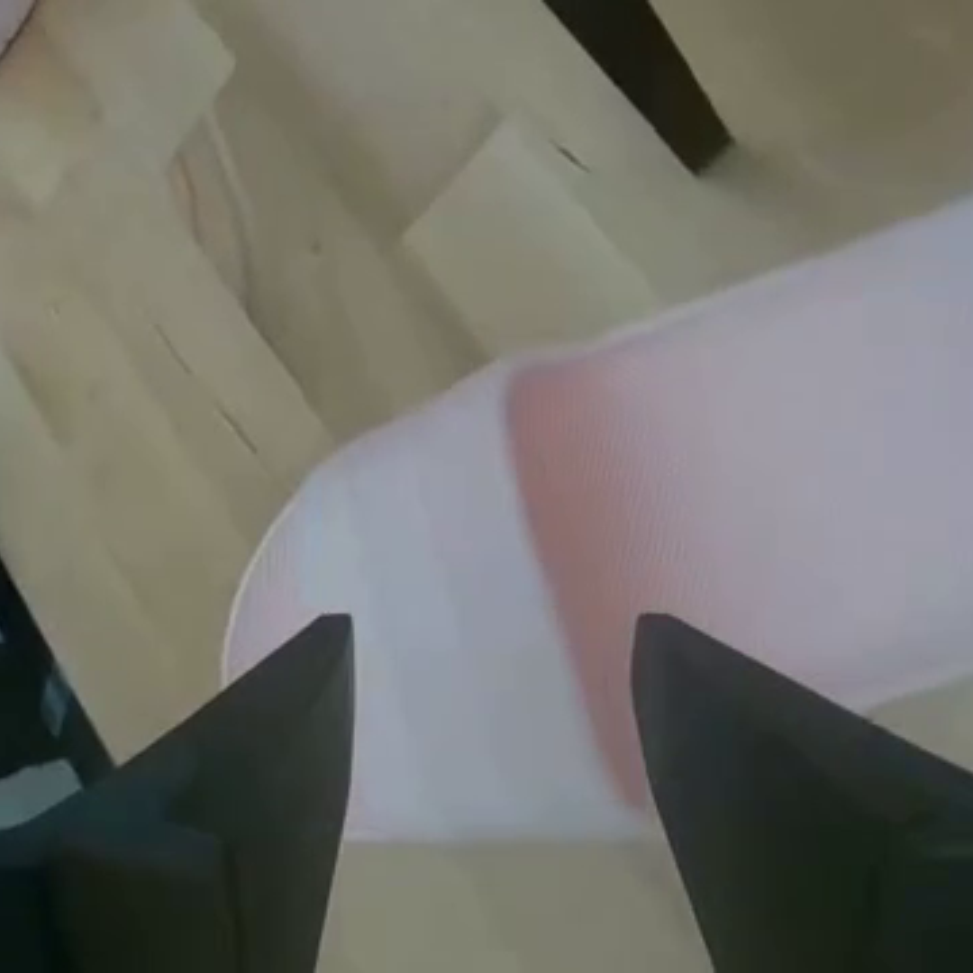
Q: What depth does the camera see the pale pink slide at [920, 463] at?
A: Approx. 18 cm
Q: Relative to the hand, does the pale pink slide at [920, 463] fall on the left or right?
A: Right
